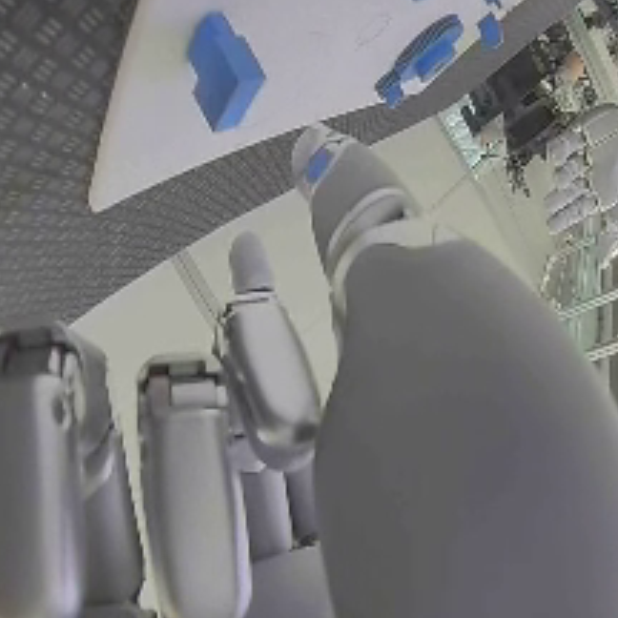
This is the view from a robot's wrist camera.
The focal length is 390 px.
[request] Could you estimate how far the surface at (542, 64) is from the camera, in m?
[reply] Estimated at 1.485 m.
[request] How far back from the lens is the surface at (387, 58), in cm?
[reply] About 26.5 cm from the camera.
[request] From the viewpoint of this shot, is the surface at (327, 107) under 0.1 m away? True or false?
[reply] false
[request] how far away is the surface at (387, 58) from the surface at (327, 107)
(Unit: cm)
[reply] 5.6 cm
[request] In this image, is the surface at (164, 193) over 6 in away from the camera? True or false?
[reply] true
